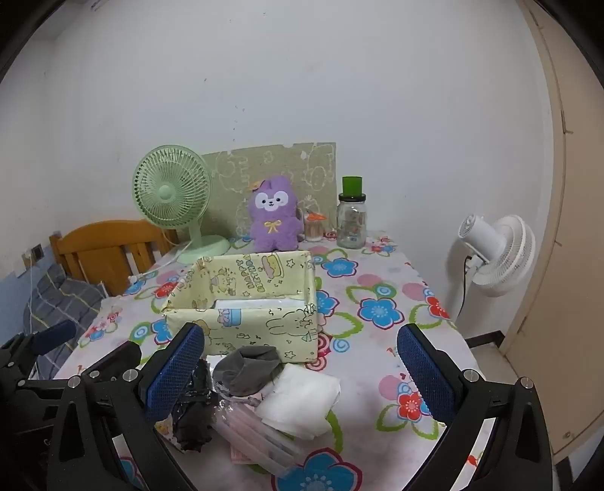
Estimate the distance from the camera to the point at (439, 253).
75.1 cm

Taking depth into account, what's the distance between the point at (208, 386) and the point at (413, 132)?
79.1 cm

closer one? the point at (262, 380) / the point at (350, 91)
The point at (262, 380)

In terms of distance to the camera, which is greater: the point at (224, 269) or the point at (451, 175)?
The point at (451, 175)

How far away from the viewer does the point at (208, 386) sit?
21.4 cm

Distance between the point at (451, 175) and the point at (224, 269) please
75.2 cm

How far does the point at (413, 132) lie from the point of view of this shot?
58.6 cm

